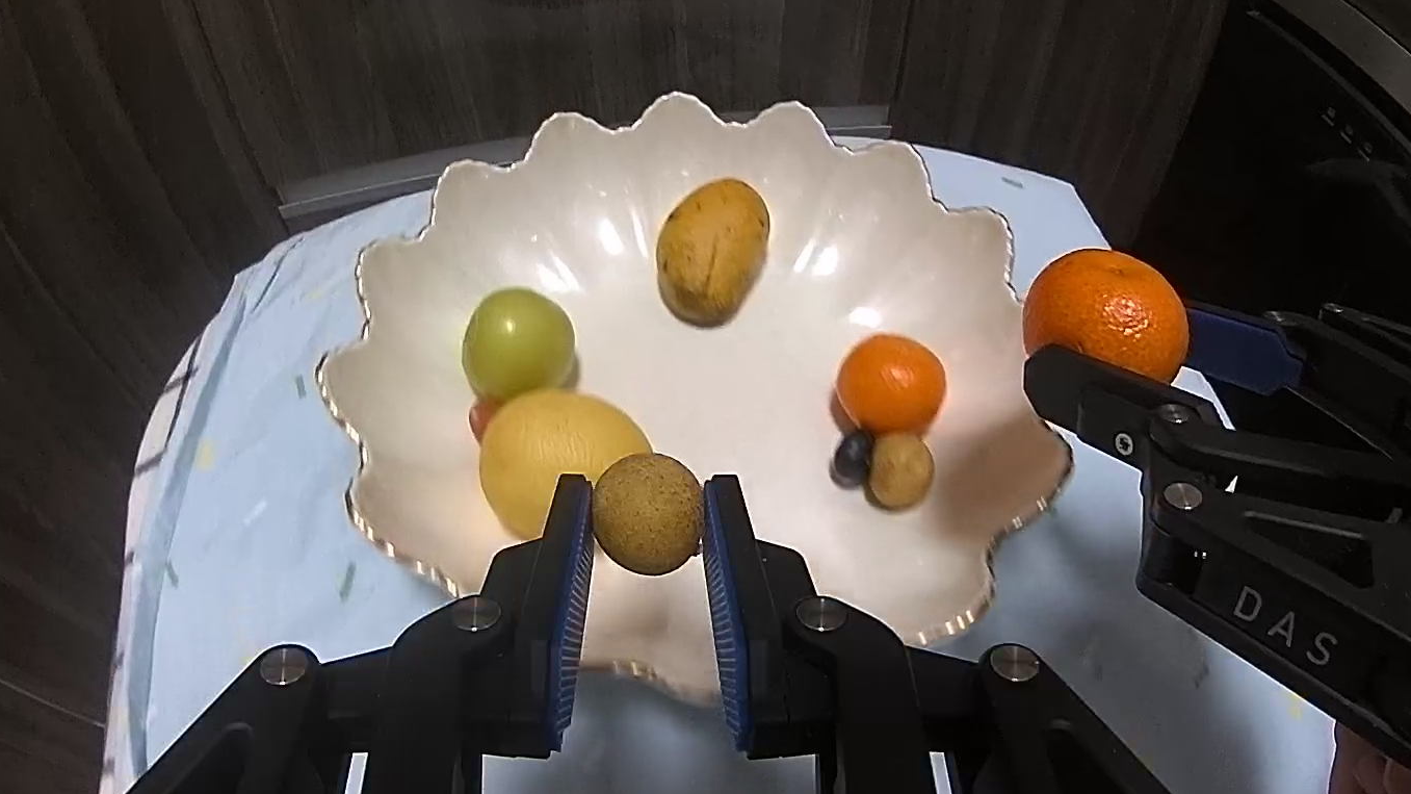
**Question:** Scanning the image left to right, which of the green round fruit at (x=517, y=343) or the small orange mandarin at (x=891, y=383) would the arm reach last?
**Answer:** the small orange mandarin

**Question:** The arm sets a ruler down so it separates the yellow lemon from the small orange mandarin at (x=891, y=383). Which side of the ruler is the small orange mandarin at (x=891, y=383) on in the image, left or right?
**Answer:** right

